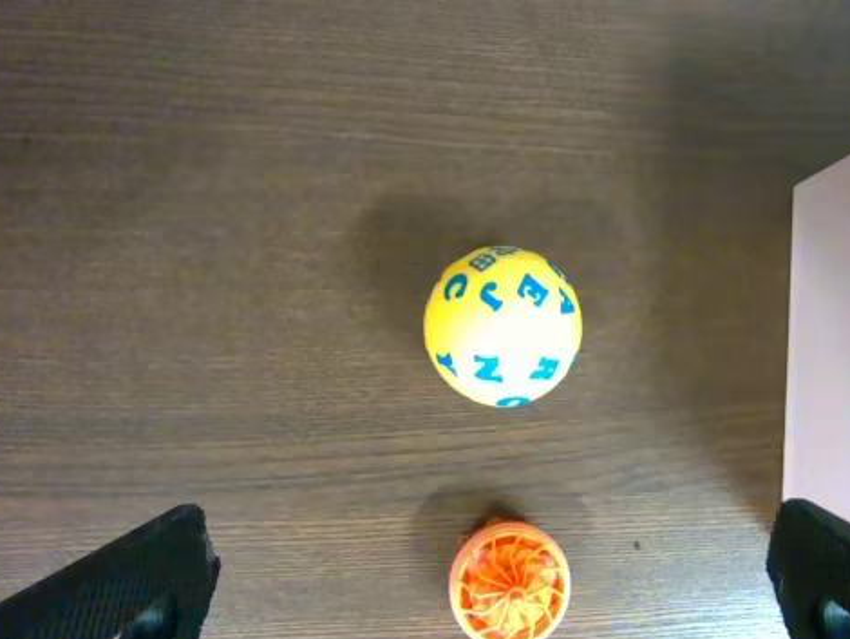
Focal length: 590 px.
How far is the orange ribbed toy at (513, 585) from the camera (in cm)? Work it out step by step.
Real span ≈ 5.0 cm
Edge pixels: (451, 585), (568, 585)
Span in pixels = 568 - 451 = 117 px
Depth = focal length * real span / span in pixels = 590 * 5.0 / 117 = 25.2 cm
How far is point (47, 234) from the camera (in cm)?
26.7
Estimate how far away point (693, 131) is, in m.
0.310
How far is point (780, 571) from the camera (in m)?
0.093
